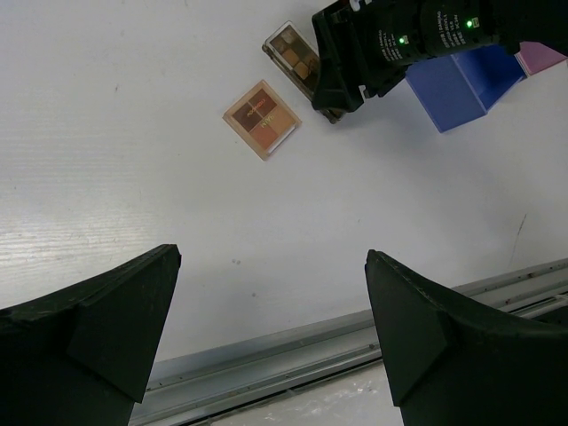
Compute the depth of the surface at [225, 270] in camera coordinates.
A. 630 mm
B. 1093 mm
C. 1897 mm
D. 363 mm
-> D. 363 mm
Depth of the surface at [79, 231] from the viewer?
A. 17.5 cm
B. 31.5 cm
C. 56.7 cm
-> B. 31.5 cm
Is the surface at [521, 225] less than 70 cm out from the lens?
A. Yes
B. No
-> A. Yes
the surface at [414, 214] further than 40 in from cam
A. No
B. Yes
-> A. No
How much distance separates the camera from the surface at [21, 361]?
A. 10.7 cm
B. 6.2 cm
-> B. 6.2 cm
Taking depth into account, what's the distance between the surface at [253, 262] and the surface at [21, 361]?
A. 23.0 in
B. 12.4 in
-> B. 12.4 in
